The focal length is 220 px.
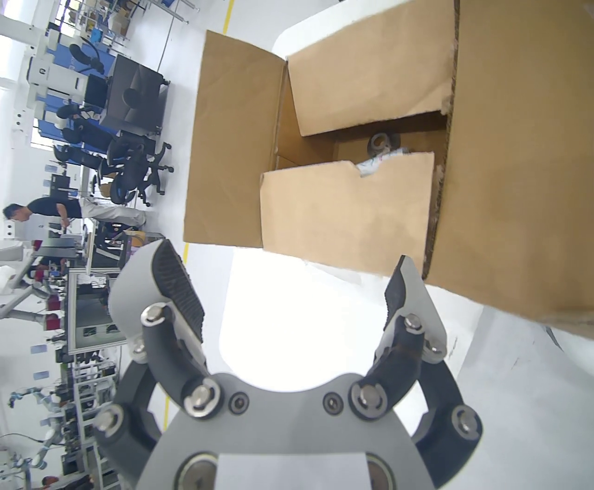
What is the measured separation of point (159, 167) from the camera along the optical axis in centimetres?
274.6

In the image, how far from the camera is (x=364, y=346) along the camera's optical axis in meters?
0.41

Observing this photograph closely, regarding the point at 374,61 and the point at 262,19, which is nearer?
the point at 374,61

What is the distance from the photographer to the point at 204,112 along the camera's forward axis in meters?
0.31

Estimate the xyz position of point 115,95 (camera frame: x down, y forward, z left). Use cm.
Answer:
(-193.4, 264.3, 221.0)

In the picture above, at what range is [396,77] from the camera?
256mm

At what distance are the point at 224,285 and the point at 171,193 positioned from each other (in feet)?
5.22

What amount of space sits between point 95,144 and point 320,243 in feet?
10.66

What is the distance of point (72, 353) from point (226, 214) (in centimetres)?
367.4

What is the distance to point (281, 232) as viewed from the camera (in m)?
0.33

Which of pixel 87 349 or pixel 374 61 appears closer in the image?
pixel 374 61

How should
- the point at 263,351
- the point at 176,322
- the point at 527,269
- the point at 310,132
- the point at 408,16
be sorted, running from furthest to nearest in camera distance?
the point at 263,351
the point at 310,132
the point at 408,16
the point at 527,269
the point at 176,322

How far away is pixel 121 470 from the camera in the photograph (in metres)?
0.06

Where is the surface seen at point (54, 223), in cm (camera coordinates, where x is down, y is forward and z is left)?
(-30.4, 265.8, 300.5)

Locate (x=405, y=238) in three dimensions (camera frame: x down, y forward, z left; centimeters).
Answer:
(-0.9, 21.6, -11.4)

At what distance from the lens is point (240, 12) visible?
1954 mm

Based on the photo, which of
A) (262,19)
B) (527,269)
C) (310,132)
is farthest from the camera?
(262,19)

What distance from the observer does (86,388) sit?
12.259 feet

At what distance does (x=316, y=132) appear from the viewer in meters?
0.36

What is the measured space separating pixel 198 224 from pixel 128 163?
3.02 m

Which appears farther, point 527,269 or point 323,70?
point 323,70

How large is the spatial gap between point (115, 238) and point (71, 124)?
4.477 feet
